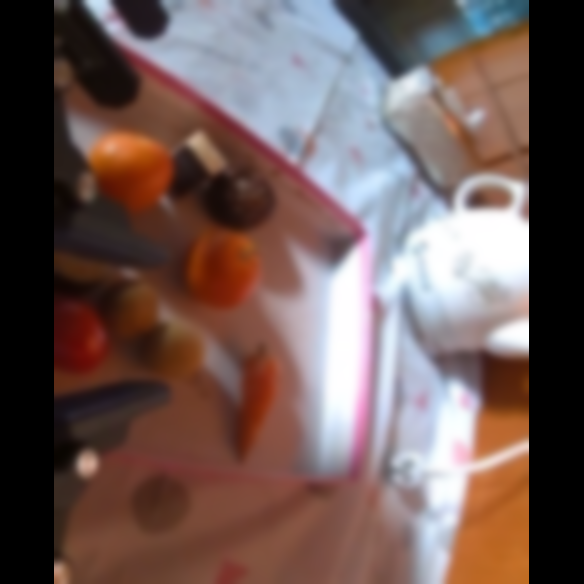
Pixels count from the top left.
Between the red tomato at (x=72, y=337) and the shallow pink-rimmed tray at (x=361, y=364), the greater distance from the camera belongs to the shallow pink-rimmed tray.
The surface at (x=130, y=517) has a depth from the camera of 142 mm.
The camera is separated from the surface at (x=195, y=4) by 274 mm.
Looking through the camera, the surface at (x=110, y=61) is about 101 mm away.
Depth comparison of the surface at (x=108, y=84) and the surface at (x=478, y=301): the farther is the surface at (x=478, y=301).
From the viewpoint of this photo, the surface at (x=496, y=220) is 357 mm away.
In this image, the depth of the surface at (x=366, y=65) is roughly 574 mm.
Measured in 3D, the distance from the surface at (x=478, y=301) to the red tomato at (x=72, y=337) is 340 mm.
